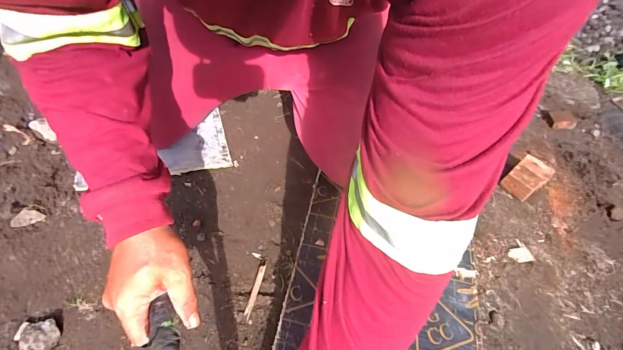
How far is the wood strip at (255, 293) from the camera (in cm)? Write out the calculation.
Opposite edges: (264, 264), (245, 320)
Actual size ≈ 8.6 cm
Apparent size = √((264 − 245)² + (320 − 264)²) = 59 px
Focal length ≈ 330 px
Distance from the camera = focal length × actual size / apparent size = 330 × 8.6 / 59 = 48.1 cm
